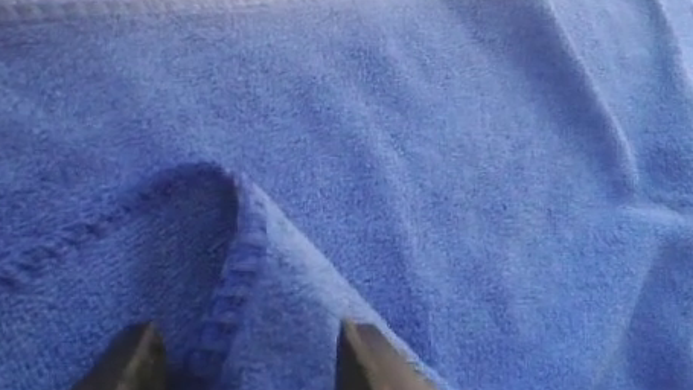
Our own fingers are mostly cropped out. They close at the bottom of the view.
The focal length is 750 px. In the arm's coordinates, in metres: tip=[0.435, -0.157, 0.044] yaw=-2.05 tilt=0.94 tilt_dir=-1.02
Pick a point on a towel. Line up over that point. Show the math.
Towel: pixel (258, 305)
Going straight down, the gripper lands at: (227, 382)
Offset right in the picture ≈ 0.004 m
Offset up in the picture ≈ 0.012 m
Picture right, in the arm's axes = (cos(yaw), sin(yaw)) = (cos(-2.05), sin(-2.05)) = (-0.461, -0.887)
Picture up, in the arm's axes = (-sin(yaw), cos(yaw)) = (0.887, -0.461)
Move = offset right × picture right + offset up × picture up = 0.004 × (-0.461, -0.887) + 0.012 × (0.887, -0.461) = (0.009, -0.009) m
Goal = tip + move = (0.435, -0.157) + (0.009, -0.009) = (0.444, -0.166) m
Length of the move = √(0.009² + (-0.009)²) = 0.013 m
Lined up before moving (within 0.02 m)? 0.013 < 0.02, so yes
